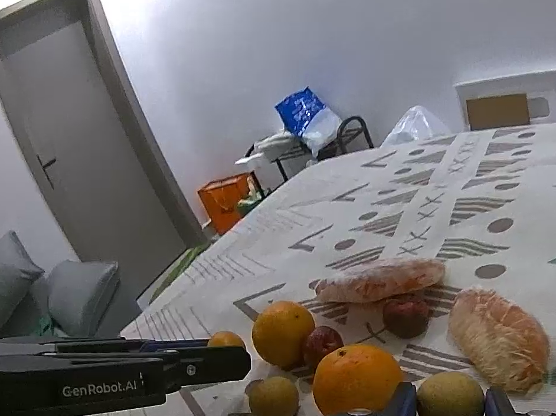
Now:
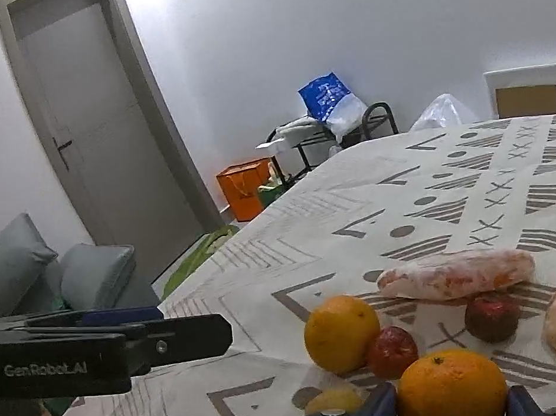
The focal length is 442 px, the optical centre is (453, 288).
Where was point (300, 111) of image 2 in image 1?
[277, 126]
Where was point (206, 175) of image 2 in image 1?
[187, 191]
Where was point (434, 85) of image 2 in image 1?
[405, 97]
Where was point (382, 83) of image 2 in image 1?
[356, 96]
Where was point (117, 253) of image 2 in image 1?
[102, 269]
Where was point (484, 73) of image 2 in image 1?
[454, 85]
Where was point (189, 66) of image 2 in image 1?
[169, 83]
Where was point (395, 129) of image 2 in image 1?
[370, 142]
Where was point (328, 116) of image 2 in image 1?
[304, 131]
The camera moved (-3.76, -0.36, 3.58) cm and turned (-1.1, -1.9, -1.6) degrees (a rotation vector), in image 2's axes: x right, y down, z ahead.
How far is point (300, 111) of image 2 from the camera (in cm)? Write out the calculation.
In image 1: (277, 126)
Lens distortion: too large to triangulate
Estimated depth ≈ 196.6 cm
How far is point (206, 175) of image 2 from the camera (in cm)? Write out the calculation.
In image 1: (187, 191)
Lens distortion: too large to triangulate
Estimated depth ≈ 240.0 cm
